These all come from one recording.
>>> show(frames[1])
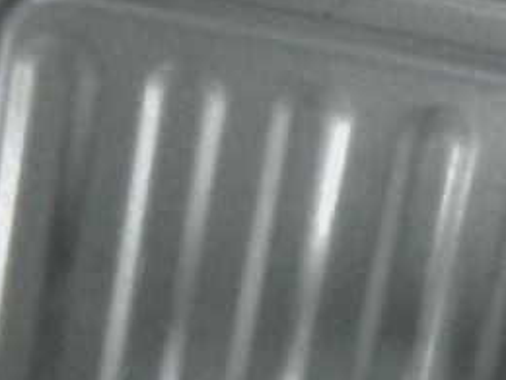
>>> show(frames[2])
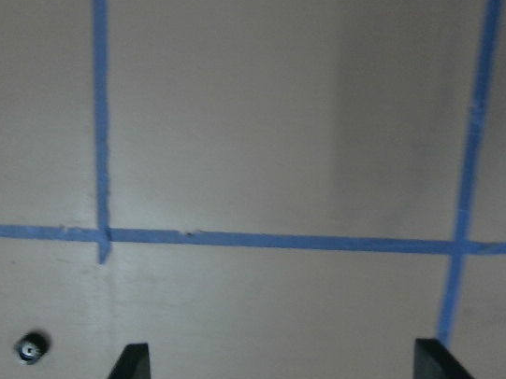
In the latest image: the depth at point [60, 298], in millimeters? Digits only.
321

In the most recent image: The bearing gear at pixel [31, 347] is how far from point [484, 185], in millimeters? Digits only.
346

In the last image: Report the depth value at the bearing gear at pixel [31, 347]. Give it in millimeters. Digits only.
326

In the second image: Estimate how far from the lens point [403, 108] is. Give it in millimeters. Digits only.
282

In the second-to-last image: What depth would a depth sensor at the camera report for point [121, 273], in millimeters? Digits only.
151

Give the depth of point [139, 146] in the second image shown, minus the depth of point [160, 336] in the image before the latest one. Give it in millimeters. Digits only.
144

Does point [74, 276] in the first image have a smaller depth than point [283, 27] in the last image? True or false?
True

